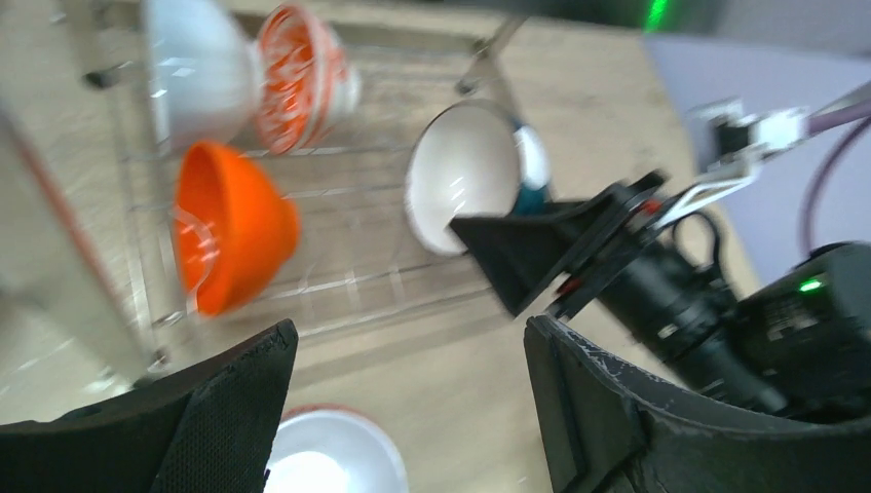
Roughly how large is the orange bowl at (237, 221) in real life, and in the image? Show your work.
Physical span ≈ 10.0 cm
Edges: (237, 150), (237, 307)
Span in the image = 307 - 150 = 157 px
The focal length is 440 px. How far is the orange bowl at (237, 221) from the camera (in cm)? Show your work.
Distance = focal length × physical span / span in the image = 440 × 10.0 / 157 = 28.0 cm
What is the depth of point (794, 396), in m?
0.213
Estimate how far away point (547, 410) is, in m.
0.134
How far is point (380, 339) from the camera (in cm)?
39.8
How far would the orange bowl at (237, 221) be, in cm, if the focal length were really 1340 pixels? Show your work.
Distance = focal length × physical span / span in the image = 1340 × 10.0 / 157 = 85.4 cm
